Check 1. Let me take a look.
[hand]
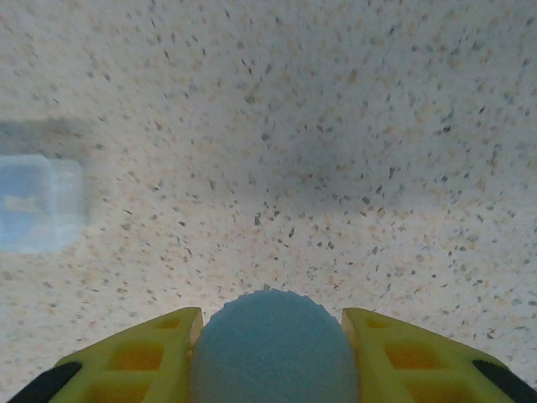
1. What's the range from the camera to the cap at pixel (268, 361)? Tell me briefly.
0.070 m from the camera.
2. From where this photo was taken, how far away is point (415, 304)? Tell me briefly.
Approximately 0.142 m.
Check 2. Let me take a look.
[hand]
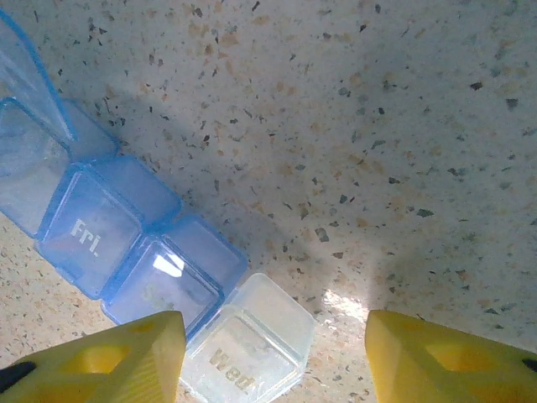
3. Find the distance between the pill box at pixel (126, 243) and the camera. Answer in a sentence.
That's 0.092 m.
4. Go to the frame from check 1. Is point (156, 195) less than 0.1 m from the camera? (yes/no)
No
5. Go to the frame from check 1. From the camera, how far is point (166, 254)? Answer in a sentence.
Point (166, 254) sits about 0.153 m away.
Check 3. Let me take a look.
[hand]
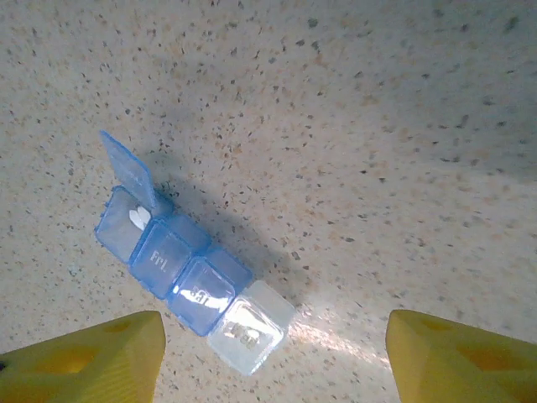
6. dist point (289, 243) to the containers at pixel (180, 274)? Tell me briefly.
roughly 0.057 m
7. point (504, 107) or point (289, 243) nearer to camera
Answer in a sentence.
Point (504, 107) is nearer the lens.
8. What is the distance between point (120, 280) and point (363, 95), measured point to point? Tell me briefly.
About 0.184 m.
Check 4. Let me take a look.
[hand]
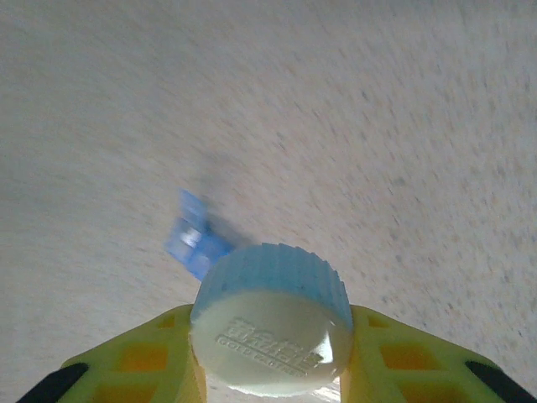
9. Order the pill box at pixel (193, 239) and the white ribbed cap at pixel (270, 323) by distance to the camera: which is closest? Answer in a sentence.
The white ribbed cap is the nearer one.
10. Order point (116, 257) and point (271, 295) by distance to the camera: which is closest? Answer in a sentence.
Point (271, 295) sits closer.
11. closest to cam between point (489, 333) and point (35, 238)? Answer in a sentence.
Point (489, 333) is closer to the camera.
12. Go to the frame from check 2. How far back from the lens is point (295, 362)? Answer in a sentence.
Its depth is about 0.089 m.
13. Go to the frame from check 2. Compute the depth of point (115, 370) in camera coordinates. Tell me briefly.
Approximately 0.060 m.
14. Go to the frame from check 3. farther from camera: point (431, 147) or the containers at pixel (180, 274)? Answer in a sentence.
The containers at pixel (180, 274) are the more distant one.
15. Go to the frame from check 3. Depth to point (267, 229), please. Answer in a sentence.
The camera is 0.167 m from point (267, 229).
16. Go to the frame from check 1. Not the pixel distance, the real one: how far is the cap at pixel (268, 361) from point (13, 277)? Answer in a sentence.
My estimate is 0.159 m.
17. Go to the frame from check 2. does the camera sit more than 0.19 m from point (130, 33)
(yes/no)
No
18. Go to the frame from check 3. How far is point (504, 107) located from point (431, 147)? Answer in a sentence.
That's roughly 0.028 m.
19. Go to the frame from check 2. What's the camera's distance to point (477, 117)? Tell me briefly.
Depth: 0.075 m.
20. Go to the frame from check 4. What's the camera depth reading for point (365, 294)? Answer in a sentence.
I'd say 0.273 m.
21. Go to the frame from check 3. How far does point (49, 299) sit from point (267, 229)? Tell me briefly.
~0.193 m
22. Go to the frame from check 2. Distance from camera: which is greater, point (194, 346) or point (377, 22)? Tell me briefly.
Probably point (194, 346).
